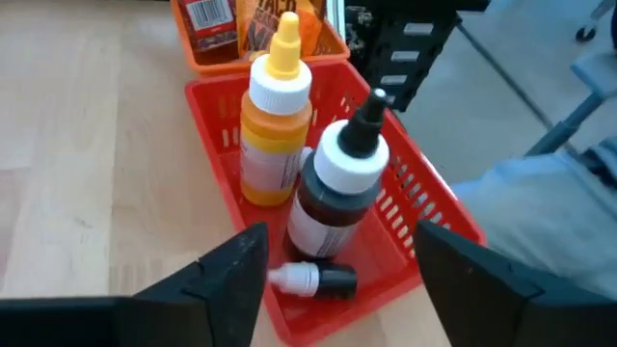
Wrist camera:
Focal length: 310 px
**Distance, please: fingertips to the orange bin at [253, 33]. No need to be exact.**
around 18 centimetres

**Distance, please: fingertips to the yellow-capped bottle at [273, 120]. No need to be exact.**
around 6 centimetres

**Distance, please: fingertips to the small dropper bottle at [314, 279]. No need to be exact.**
around 6 centimetres

**Distance, please: fingertips to the dark bottle at [338, 188]. No need to be exact.**
around 2 centimetres

